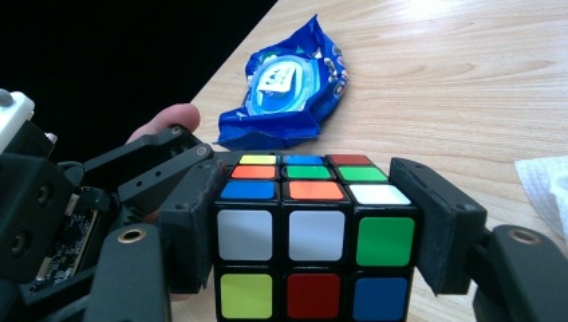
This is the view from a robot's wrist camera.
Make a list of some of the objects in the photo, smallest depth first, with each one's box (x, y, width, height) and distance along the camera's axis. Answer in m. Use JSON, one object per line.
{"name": "white tissue", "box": [514, 157, 54, 89], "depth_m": 0.173}
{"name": "blue wet wipes pack", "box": [217, 16, 131, 134], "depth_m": 0.330}

